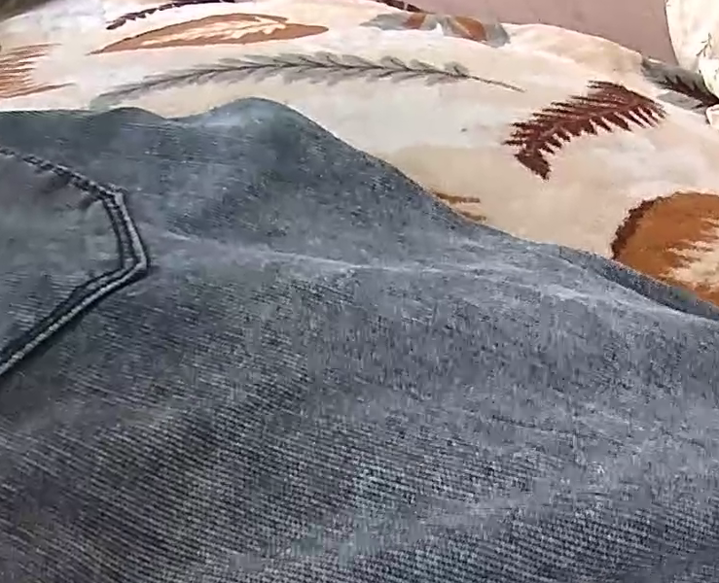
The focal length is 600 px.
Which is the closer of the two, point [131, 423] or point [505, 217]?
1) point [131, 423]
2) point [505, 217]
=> 1)
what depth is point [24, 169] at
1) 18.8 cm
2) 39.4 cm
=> 1)
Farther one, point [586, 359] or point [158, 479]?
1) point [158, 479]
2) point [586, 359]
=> 2)
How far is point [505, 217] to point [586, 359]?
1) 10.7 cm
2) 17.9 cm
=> 1)
